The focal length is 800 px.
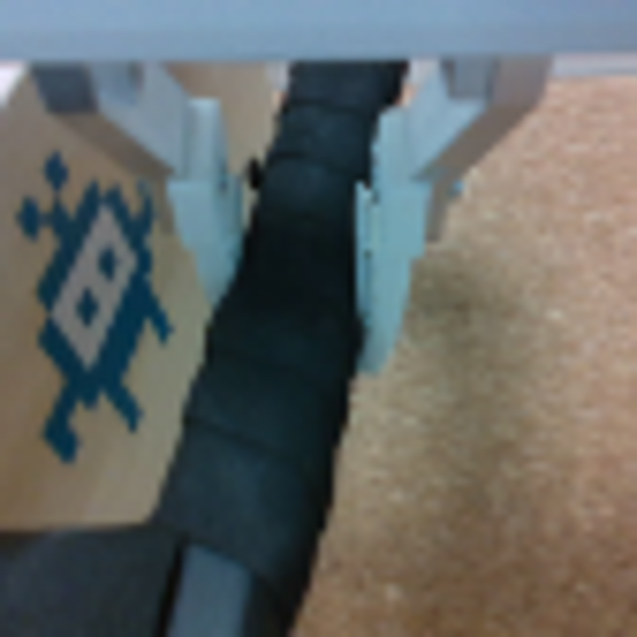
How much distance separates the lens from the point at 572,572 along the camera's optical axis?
0.256 metres

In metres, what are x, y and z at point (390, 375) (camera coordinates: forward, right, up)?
(0.316, 0.026, -0.022)

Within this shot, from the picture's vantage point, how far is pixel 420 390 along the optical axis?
30.9 cm

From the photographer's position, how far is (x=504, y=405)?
297mm

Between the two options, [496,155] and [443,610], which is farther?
[496,155]

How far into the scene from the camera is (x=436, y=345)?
320 mm

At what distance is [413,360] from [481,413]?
36mm

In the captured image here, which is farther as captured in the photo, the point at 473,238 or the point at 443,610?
the point at 473,238

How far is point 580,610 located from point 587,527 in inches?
1.08

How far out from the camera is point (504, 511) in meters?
0.272

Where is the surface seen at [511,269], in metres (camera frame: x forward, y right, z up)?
(0.336, 0.078, 0.021)

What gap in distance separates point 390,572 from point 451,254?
14.3 cm

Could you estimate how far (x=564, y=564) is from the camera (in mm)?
258

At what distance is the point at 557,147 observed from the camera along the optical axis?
375mm

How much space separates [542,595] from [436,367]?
0.094 meters

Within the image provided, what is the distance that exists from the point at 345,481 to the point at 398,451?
0.074ft

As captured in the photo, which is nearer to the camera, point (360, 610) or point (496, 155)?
point (360, 610)

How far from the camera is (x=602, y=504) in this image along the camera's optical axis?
0.878 ft

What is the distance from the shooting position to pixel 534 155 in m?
0.375

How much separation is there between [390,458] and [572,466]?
6.3cm

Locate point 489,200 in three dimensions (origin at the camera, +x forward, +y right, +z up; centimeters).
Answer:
(36.3, 7.4, 5.4)
